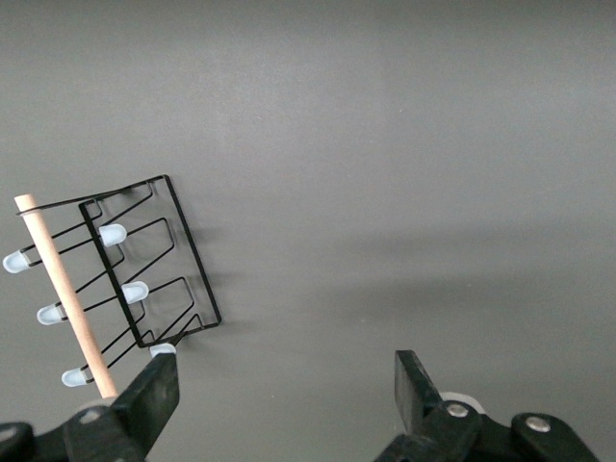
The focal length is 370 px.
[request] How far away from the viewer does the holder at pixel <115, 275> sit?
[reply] About 21.3 in
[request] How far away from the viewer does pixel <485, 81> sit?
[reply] About 18.4 in
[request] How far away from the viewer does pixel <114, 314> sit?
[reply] About 21.8 in
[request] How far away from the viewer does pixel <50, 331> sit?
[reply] About 22.3 in
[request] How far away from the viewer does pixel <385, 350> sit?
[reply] About 21.6 in
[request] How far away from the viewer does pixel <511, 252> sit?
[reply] About 20.1 in
